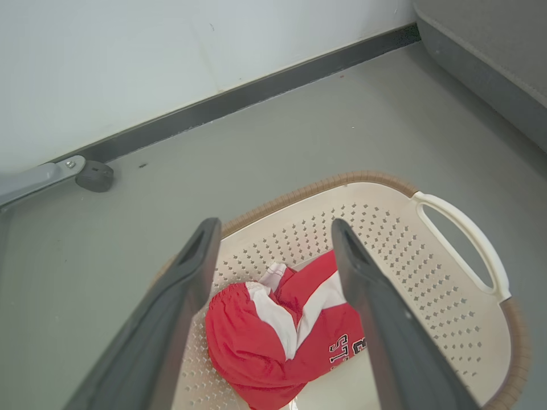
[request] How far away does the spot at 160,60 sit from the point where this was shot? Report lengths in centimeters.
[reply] 46.7 centimeters
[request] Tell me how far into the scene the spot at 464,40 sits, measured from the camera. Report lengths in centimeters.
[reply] 43.5 centimeters
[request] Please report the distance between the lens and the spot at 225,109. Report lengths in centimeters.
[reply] 58.4 centimeters
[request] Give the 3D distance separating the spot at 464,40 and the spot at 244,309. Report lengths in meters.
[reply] 0.524 meters
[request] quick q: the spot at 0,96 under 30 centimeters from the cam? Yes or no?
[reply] no
